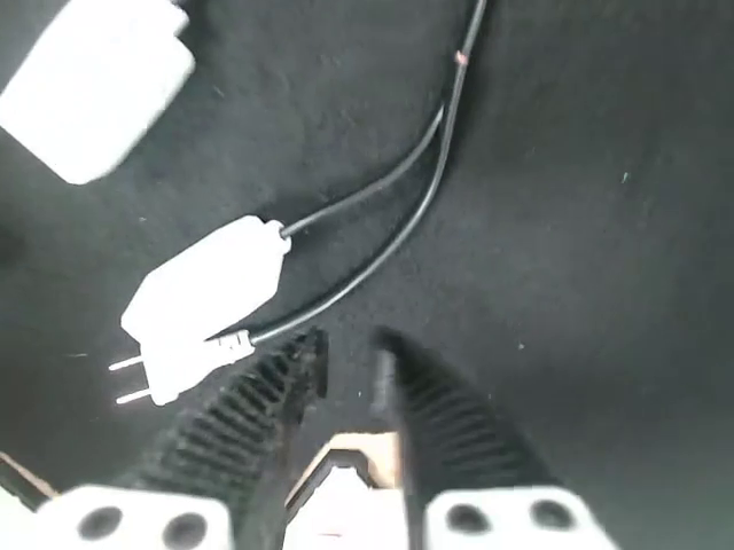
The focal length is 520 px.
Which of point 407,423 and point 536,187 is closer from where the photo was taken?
point 407,423

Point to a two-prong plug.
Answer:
(184, 366)

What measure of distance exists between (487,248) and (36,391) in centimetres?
18.8

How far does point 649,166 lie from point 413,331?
3.63 inches

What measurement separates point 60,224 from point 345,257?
0.10 meters

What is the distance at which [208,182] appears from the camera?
16.6 cm

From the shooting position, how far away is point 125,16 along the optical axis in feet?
0.43

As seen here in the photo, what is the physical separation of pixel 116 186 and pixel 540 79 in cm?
13.3

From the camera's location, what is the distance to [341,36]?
14.3 centimetres

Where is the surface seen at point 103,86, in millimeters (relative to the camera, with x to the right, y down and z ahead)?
(-67, -47, 137)

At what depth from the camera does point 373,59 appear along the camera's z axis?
14.6cm

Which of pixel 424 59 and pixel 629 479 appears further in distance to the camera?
pixel 629 479

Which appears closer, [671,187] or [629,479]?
[671,187]

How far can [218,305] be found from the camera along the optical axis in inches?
6.35

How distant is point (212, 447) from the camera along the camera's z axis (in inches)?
3.60

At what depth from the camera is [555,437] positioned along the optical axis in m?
0.21

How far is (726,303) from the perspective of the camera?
0.18 meters

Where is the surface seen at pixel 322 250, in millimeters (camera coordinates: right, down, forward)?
(-13, -6, 176)
